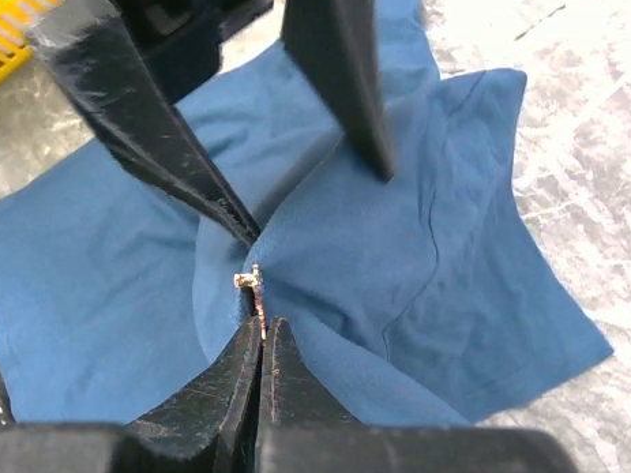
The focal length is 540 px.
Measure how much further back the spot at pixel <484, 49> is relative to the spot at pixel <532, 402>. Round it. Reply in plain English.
The front-to-back separation from the spot at pixel <532, 402> back to the spot at pixel <484, 49> is 7 cm.
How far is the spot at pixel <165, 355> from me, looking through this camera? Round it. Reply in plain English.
The photo places the spot at pixel <165, 355> at a depth of 40 cm.
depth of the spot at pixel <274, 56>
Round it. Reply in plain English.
The spot at pixel <274, 56> appears at a camera distance of 44 cm.
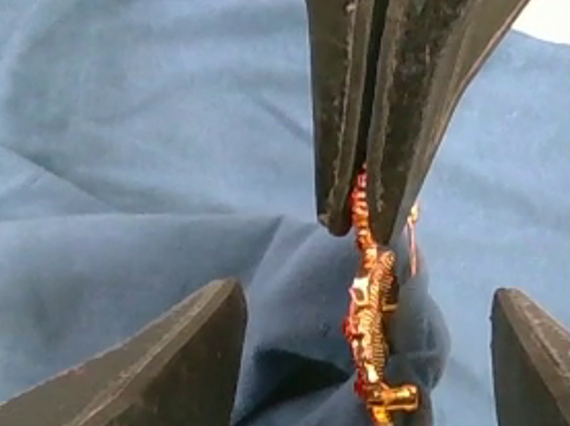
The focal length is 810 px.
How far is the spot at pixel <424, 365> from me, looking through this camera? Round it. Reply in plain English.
The photo places the spot at pixel <424, 365> at a depth of 14 cm.
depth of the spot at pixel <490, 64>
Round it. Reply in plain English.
The spot at pixel <490, 64> appears at a camera distance of 37 cm.
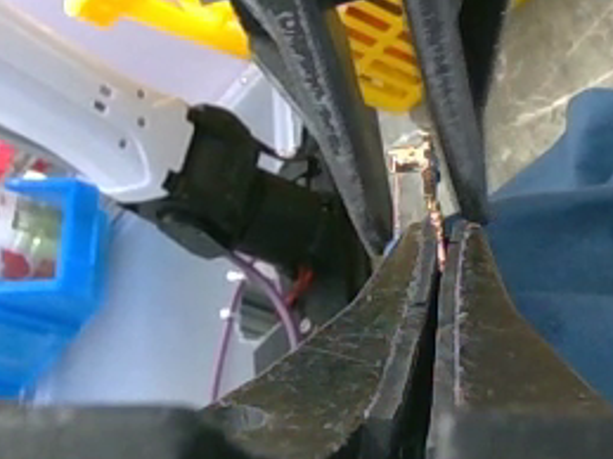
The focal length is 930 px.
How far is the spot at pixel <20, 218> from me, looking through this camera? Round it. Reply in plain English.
The photo places the spot at pixel <20, 218> at a depth of 104 cm.
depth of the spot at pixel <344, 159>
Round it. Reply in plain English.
The spot at pixel <344, 159> appears at a camera distance of 17 cm.
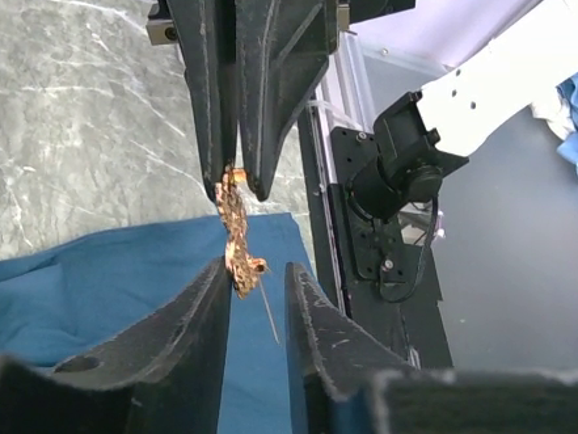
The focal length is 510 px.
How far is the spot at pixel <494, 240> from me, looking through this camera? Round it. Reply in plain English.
The photo places the spot at pixel <494, 240> at a depth of 67 cm.
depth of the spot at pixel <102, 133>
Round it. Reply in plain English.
The spot at pixel <102, 133> appears at a camera distance of 49 cm.
